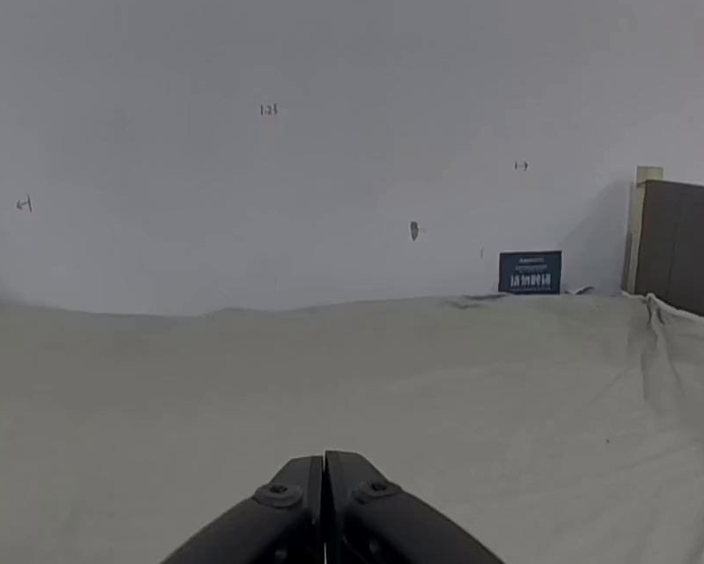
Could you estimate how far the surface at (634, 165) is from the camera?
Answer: ~118cm.
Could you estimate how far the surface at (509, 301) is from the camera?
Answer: ~111cm.
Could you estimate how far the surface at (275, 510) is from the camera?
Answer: ~8cm.
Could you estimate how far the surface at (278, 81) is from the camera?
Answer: ~105cm.
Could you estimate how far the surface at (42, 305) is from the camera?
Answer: ~113cm.
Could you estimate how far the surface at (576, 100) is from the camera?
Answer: ~112cm.
